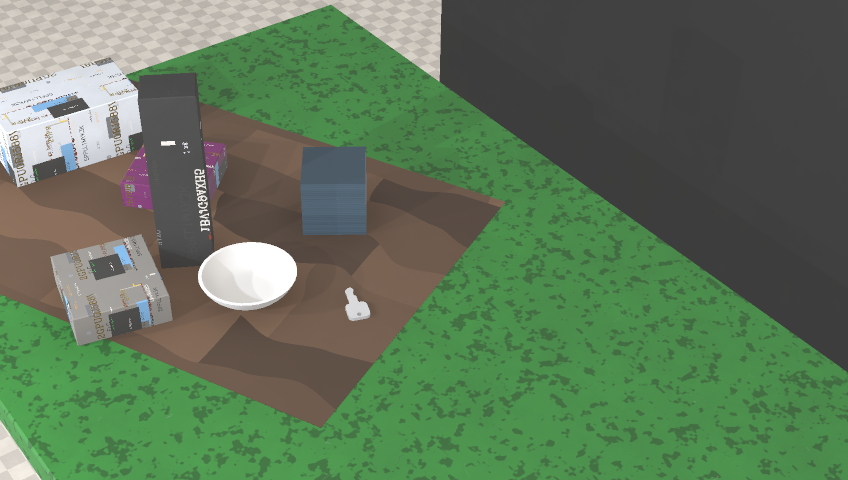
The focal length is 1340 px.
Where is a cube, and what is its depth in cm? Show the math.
Position in the image: (333, 190)
Edges: (333, 147), (333, 234)
Size in pixels = 234 - 147 = 87 px
True size ≈ 7.6 cm
Depth = focal length * true size / size in pixels = 1340 * 7.6 / 87 = 117.1 cm
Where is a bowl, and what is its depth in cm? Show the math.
Position in the image: (247, 275)
Edges: (198, 276), (295, 276)
Size in pixels = 295 - 198 = 97 px
True size ≈ 7.9 cm
Depth = focal length * true size / size in pixels = 1340 * 7.9 / 97 = 109.1 cm
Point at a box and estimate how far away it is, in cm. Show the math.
Position in the image: (176, 167)
Edges: (148, 172), (205, 166)
Size in pixels = sqrt((205 - 148)^2 + (172 - 166)^2) = 57 px
True size ≈ 4.5 cm
Depth = focal length * true size / size in pixels = 1340 * 4.5 / 57 = 105.8 cm
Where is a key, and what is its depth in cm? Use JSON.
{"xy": [356, 307], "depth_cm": 109.3}
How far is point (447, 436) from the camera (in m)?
0.99
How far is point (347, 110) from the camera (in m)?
1.33
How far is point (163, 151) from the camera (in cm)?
105.8
